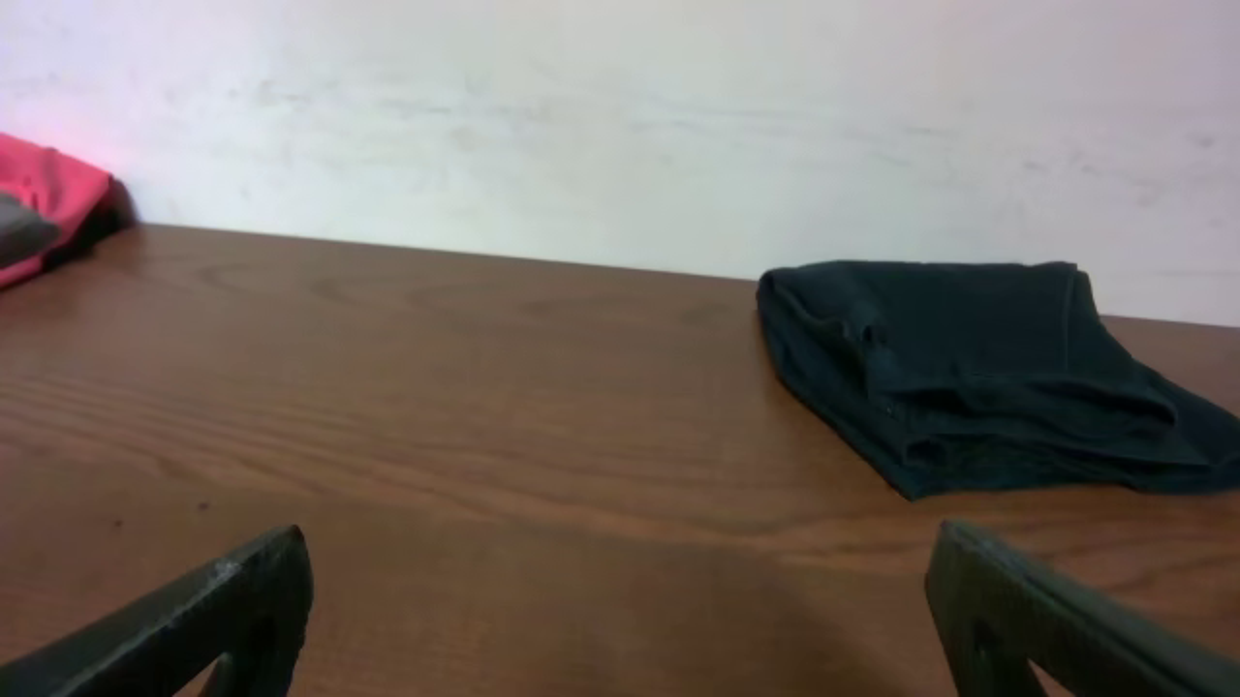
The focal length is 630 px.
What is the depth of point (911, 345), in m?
0.439
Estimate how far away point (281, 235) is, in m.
0.660
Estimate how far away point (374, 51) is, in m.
0.558
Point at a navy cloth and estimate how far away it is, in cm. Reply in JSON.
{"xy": [958, 361], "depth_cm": 43.4}
